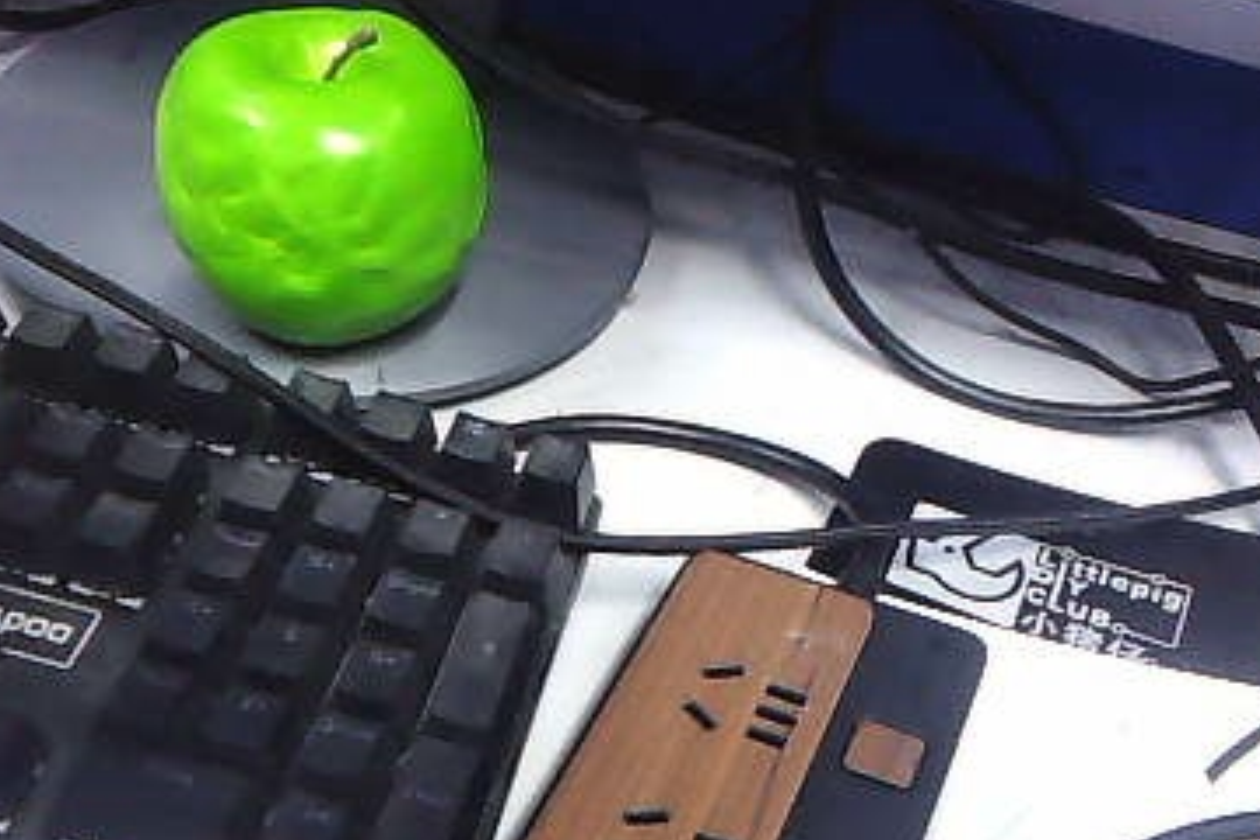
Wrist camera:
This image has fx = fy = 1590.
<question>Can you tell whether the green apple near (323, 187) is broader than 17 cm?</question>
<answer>No.</answer>
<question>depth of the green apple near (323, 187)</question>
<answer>36.3 cm.</answer>
